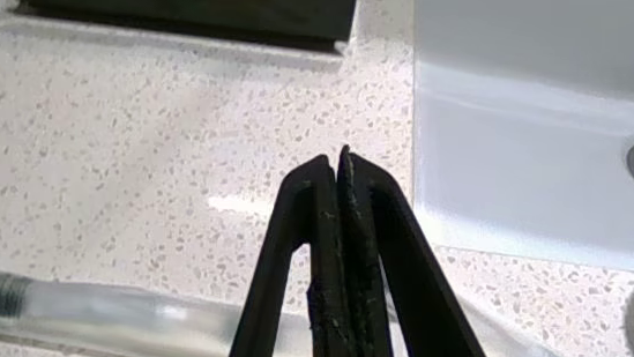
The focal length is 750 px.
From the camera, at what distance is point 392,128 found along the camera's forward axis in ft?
1.478

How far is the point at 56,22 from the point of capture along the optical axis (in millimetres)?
480

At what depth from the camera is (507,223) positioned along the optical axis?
59.4 cm

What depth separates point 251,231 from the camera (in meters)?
0.390

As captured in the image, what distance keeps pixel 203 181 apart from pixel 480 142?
1.012 ft

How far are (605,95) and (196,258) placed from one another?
45.4cm

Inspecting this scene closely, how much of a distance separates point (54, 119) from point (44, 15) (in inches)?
3.74

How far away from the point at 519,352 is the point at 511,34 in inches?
14.67

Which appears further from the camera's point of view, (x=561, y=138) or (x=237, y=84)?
(x=561, y=138)

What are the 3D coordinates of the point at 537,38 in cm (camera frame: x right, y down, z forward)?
(18.5, -11.7, 65.5)

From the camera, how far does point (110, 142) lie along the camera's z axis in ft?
1.379

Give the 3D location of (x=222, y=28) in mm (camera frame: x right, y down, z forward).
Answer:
(-62, -96, 491)

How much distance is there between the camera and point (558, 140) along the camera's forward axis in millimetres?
653

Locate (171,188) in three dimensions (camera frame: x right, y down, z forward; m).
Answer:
(-0.079, 0.006, 0.403)

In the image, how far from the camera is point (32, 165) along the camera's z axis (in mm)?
404

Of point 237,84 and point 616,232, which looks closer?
point 237,84

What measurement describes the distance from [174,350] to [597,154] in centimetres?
44.5

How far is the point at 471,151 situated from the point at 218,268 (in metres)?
0.322

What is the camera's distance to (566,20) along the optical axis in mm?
641

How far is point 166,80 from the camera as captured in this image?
1.497ft
